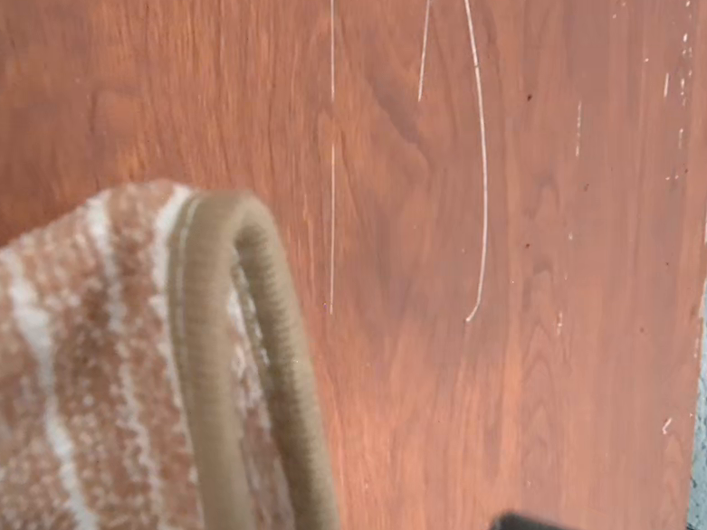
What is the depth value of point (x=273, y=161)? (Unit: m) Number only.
0.126
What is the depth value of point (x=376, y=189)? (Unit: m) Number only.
0.146
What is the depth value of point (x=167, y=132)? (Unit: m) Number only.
0.110
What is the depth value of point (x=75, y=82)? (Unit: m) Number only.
0.098
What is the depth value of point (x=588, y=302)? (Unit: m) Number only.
0.237
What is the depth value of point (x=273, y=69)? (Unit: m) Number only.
0.123
